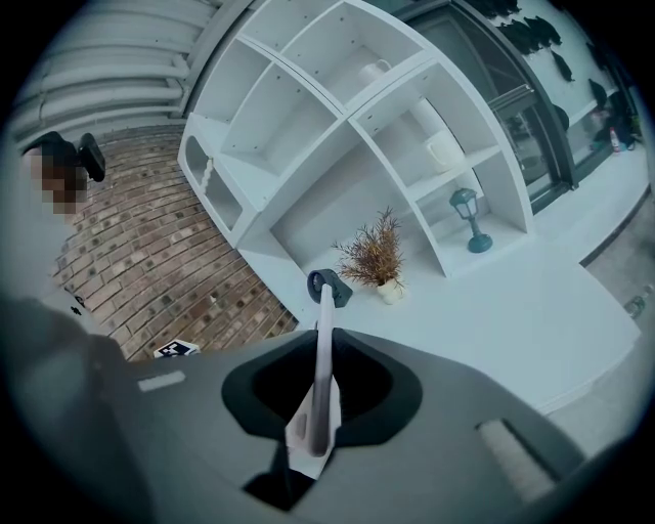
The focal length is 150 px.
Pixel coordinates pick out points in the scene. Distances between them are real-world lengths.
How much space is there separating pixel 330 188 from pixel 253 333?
80.9 centimetres

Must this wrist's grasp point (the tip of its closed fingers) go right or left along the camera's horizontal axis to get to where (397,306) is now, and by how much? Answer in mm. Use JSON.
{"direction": "right", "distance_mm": 218}

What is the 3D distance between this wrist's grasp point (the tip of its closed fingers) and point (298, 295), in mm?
768

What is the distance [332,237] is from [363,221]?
0.620 ft

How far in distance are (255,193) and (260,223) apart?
148mm

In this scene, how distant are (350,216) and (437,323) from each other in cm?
57.2

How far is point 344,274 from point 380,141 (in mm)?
551

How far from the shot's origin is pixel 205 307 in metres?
0.58

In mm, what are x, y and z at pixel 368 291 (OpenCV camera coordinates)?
(166, 141, 619)

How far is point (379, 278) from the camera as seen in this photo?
0.43 metres

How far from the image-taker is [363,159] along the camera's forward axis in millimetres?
590

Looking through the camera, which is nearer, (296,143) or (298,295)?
(296,143)

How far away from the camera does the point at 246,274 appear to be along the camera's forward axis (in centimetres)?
80.8

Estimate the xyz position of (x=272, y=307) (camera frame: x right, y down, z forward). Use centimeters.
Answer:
(-32.3, 29.2, 84.2)

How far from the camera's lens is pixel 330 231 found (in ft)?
2.62

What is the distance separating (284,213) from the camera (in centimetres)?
79.1

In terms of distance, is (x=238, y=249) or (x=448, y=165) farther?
(x=238, y=249)

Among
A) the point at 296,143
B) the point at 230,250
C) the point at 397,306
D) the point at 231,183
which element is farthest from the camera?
the point at 230,250

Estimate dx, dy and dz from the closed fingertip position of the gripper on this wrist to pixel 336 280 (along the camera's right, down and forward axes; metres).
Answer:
(0.038, 0.047, 0.533)

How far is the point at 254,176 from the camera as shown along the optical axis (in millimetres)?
573

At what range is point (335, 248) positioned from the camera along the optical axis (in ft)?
2.73

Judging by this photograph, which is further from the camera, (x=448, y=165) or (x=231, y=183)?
(x=231, y=183)

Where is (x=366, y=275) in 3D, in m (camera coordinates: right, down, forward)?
(0.113, 0.055, 0.446)

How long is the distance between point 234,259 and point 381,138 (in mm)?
929

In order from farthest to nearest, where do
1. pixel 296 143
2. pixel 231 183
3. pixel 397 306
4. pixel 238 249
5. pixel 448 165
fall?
1. pixel 238 249
2. pixel 296 143
3. pixel 231 183
4. pixel 397 306
5. pixel 448 165

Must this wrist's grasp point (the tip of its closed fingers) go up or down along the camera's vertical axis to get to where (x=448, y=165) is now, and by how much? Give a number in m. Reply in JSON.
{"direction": "up", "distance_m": 0.276}

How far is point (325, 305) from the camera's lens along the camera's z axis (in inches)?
4.87
